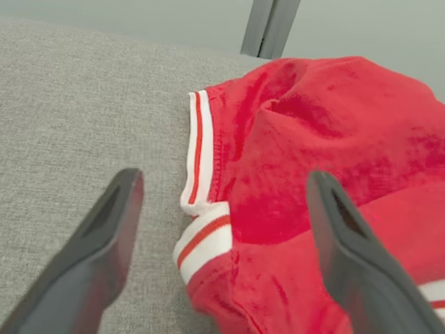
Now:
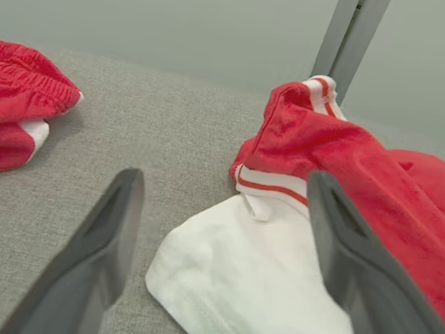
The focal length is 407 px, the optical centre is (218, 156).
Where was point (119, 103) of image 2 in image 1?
[16, 61]
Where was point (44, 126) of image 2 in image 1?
out of view
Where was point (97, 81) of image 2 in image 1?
out of view
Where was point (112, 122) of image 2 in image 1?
[5, 82]
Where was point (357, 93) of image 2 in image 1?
[296, 41]
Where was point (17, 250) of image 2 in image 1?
out of view
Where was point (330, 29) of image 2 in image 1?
out of view
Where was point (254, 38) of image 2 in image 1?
out of view
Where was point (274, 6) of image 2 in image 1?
out of view
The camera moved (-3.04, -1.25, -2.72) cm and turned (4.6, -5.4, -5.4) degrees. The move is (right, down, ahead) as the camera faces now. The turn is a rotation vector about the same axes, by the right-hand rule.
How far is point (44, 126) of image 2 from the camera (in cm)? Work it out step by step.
Same point in image 1: out of view, so can't triangulate
Depth ≈ 25.0 cm
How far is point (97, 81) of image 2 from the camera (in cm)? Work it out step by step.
Same point in image 1: out of view, so can't triangulate
Depth ≈ 36.6 cm
